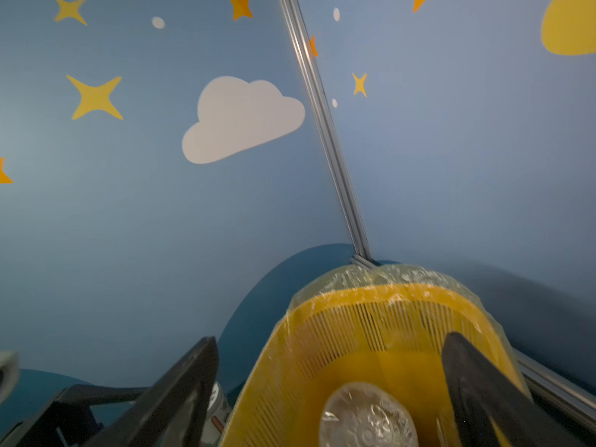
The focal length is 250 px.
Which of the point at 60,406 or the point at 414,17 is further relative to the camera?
the point at 414,17

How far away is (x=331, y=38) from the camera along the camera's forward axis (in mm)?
494

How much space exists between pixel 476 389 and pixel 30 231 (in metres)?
0.705

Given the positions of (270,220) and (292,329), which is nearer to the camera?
(292,329)

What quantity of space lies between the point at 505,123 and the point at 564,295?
241 mm

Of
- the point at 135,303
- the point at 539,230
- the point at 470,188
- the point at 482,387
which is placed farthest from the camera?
the point at 135,303

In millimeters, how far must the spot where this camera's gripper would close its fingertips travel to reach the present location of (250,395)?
224

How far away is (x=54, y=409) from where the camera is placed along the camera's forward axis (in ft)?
0.818

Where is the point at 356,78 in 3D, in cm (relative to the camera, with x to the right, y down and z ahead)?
(12.1, -27.7, 48.3)

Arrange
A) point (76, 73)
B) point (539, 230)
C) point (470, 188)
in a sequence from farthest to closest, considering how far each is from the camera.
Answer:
point (76, 73)
point (470, 188)
point (539, 230)

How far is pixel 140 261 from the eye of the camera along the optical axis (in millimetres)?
589

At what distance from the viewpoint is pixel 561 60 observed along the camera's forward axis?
21.2 cm

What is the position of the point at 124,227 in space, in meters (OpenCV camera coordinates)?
(-0.359, 0.005, 0.565)

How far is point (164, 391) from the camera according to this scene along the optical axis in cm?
7.5

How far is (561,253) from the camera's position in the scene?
29.7 cm

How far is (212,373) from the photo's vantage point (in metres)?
0.102

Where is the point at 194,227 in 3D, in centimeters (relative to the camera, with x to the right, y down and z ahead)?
(-23.6, 0.4, 60.8)

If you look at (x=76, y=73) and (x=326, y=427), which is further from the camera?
(x=76, y=73)

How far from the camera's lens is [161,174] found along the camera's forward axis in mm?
564

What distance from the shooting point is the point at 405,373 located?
1.121 ft

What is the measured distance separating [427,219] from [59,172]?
2.348 feet

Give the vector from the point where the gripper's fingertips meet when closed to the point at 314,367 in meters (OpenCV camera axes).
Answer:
(0.017, 0.136, 0.253)

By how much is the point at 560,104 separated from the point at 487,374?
1.031 feet

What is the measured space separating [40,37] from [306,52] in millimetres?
491

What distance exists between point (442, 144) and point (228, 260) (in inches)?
20.75

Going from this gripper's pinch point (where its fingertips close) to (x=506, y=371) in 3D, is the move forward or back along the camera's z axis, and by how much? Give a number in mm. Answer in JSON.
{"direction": "forward", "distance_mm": 99}

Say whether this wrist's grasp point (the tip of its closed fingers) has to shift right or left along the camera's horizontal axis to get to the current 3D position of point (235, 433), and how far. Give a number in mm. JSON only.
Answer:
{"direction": "left", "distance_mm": 65}
